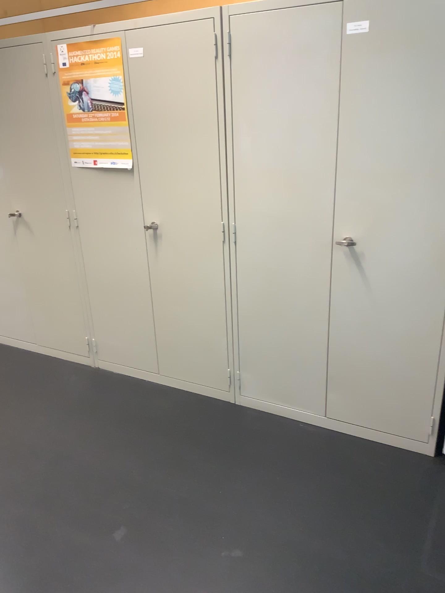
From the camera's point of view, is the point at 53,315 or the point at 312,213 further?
the point at 53,315

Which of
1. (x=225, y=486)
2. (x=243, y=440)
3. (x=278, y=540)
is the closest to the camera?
(x=278, y=540)

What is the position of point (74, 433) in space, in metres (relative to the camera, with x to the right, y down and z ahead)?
(-0.74, 0.71, 2.46)

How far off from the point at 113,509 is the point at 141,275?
1203mm

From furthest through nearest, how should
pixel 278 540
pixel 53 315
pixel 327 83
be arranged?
pixel 53 315
pixel 327 83
pixel 278 540

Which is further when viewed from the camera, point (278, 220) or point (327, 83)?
point (278, 220)

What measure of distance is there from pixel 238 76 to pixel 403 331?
1284 mm

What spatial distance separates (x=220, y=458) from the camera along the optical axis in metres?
2.25

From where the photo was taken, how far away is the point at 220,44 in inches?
81.6

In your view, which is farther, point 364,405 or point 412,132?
point 364,405

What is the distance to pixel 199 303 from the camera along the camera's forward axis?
8.45ft

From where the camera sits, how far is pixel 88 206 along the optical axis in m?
2.73

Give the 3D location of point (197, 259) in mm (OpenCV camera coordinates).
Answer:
(-124, -154, 2492)

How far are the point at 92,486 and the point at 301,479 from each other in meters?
0.89

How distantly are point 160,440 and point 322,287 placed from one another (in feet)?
3.51

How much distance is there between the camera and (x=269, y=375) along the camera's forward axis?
8.23ft

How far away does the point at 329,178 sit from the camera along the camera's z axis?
80.4 inches

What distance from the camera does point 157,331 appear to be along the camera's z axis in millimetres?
2787

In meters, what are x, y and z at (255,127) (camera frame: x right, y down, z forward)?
(0.14, -0.70, 2.12)

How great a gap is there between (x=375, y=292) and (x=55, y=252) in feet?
6.16

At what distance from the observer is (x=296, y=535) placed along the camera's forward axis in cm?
182

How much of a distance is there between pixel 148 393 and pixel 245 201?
4.11 feet

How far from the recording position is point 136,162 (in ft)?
8.13
